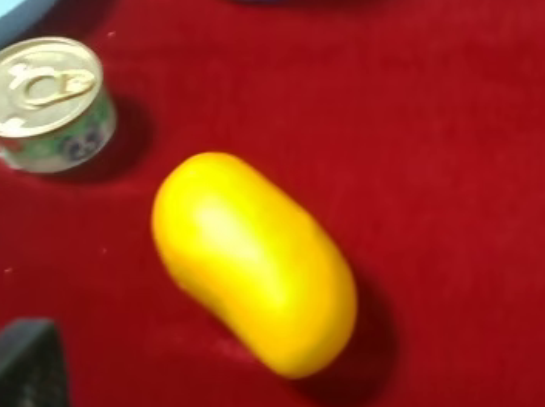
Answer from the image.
lateral offset of the can @ column 37, row 100 from the gripper fingers?
Answer: Left: 182 millimeters
Tell me the along-axis distance from the gripper's tips to the can @ column 37, row 100.
Answer: 340 millimeters
